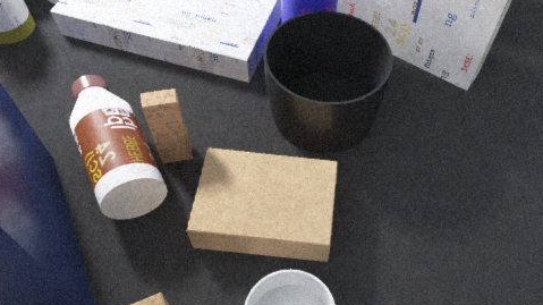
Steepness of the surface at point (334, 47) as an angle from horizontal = 86°
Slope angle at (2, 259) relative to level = 90°
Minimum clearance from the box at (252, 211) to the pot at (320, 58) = 2.5 cm
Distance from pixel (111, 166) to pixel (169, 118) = 5.7 cm
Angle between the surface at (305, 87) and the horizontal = 0°
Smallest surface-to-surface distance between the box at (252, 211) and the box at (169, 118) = 2.0 cm
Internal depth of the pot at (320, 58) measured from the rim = 7.0 cm
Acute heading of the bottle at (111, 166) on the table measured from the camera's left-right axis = 65°
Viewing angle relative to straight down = 35°
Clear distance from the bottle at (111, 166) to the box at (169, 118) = 0.6 cm
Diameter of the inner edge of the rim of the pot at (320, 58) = 10.4 cm
